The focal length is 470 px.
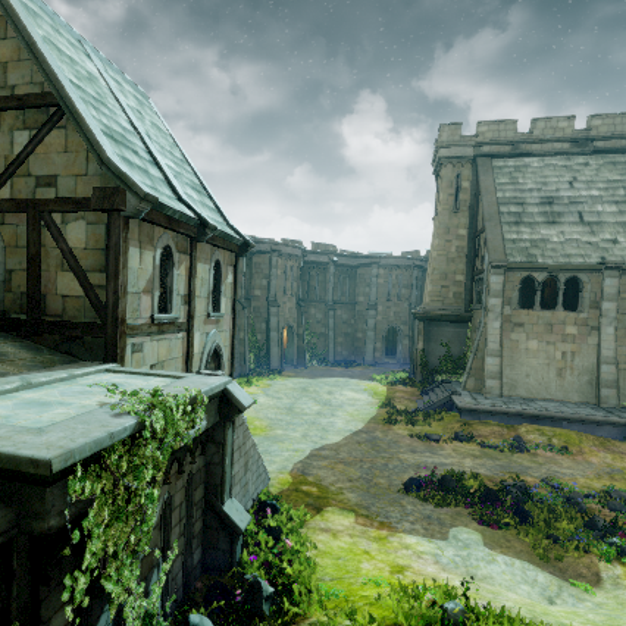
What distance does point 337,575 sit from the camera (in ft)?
29.9

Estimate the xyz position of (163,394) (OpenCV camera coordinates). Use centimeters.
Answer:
(-230, 125, 692)

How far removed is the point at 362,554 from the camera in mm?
10246

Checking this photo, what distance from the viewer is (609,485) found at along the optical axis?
15.7m

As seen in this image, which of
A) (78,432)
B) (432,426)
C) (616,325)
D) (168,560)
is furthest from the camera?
(616,325)

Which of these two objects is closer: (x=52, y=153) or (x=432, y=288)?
(x=52, y=153)

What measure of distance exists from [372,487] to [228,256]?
9.33m

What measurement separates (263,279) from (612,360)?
905 inches

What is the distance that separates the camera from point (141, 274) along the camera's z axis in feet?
36.1

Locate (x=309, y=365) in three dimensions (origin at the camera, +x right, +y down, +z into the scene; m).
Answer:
(-0.56, 4.62, 41.32)

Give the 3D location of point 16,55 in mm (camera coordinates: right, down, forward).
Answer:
(-6945, -6032, 10341)

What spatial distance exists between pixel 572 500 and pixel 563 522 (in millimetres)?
2481

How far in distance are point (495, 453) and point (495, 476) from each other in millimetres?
2881

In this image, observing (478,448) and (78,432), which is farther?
(478,448)

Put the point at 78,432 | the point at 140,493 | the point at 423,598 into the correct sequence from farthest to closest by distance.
the point at 423,598, the point at 140,493, the point at 78,432

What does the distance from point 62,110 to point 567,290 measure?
94.6 ft

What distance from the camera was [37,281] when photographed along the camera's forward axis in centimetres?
1023

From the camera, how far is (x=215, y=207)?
17.8m

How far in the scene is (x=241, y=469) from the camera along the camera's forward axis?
10902 millimetres

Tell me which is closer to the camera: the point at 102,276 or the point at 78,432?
the point at 78,432

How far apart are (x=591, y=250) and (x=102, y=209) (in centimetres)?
2390

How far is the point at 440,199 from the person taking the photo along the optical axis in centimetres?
3145

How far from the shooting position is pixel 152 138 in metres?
15.0
